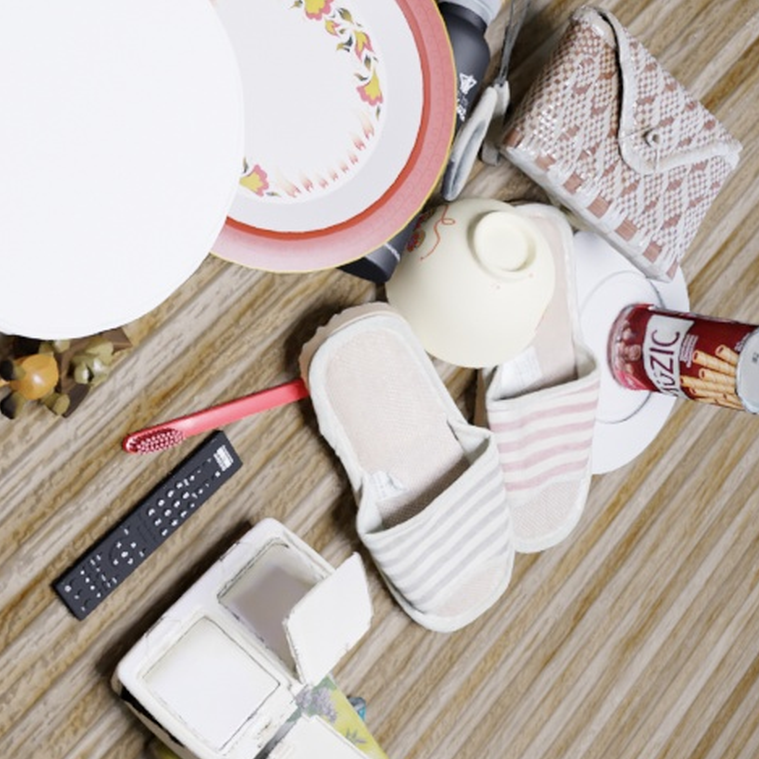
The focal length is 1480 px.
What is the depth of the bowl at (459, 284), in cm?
99.2
